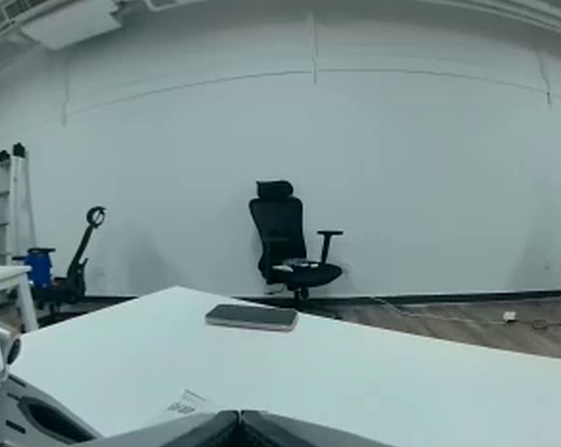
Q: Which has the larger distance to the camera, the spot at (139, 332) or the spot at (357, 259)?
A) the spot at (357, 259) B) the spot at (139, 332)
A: A) the spot at (357, 259)
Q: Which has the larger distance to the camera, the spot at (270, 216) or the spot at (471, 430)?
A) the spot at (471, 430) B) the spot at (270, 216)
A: B) the spot at (270, 216)
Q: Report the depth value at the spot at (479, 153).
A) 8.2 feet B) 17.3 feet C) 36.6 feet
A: A) 8.2 feet
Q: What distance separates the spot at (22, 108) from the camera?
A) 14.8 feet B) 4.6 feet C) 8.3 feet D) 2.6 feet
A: C) 8.3 feet
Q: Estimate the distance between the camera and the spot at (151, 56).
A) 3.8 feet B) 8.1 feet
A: B) 8.1 feet
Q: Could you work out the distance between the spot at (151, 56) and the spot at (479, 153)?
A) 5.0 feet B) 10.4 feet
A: B) 10.4 feet
